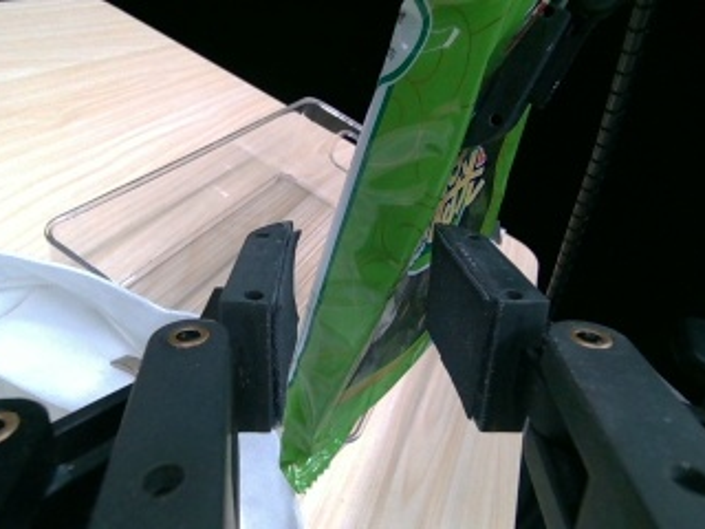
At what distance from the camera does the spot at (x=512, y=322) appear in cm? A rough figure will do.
8 cm.
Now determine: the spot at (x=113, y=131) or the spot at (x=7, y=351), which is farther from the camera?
The spot at (x=113, y=131), it's more distant.
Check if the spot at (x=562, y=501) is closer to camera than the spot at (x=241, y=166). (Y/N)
Y
